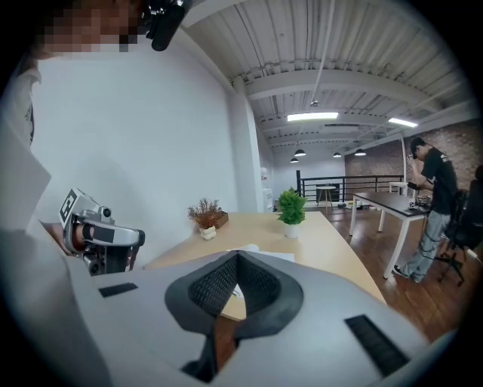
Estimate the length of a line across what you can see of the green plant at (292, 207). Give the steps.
Physical size: about 19.9 cm
Endpoints: (292, 188), (292, 224)
Size in the image = 224 - 188 = 36 px
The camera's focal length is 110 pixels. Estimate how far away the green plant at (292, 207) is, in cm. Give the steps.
Distance from the camera = focal length * physical size / size in the image = 110 * 19.9 / 36 = 60.8 cm
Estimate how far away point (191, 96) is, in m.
0.801
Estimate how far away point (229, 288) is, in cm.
8.8
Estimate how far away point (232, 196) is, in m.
1.557
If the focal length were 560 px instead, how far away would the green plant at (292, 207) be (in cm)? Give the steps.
Distance from the camera = focal length * physical size / size in the image = 560 * 19.9 / 36 = 309.6 cm
